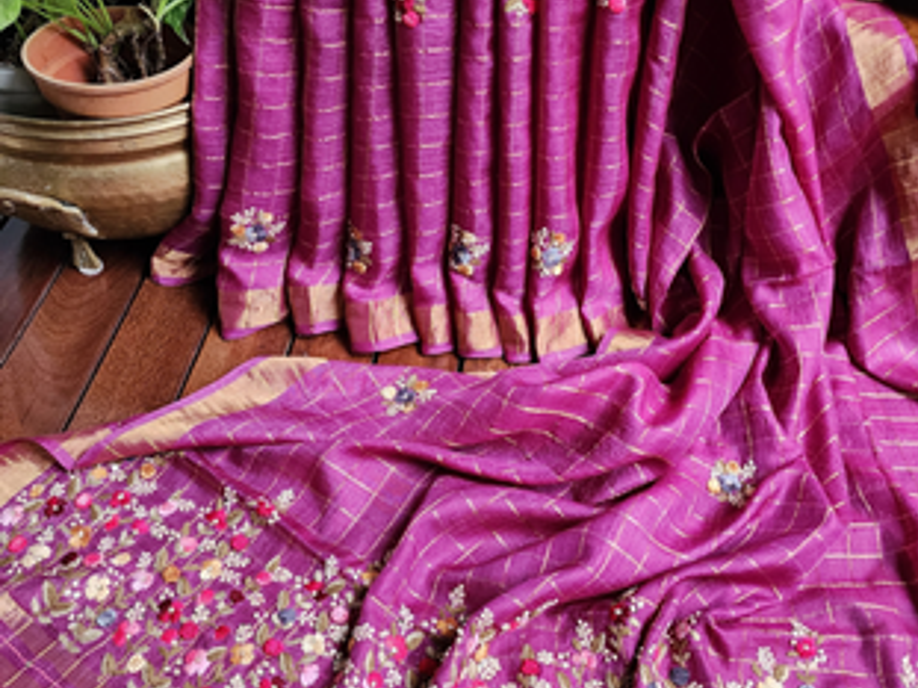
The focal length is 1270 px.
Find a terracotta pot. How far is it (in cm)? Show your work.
Pixel: (101, 98)
Opposite edges: (25, 63), (187, 90)
Span in pixels = sqrt((187 - 25)^2 + (90 - 63)^2) = 164 px
Physical span ≈ 13.7 cm
Depth = focal length * physical span / span in pixels = 1270 * 13.7 / 164 = 106.1 cm
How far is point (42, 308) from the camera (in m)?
1.159
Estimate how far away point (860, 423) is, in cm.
107.6
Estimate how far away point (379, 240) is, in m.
1.105
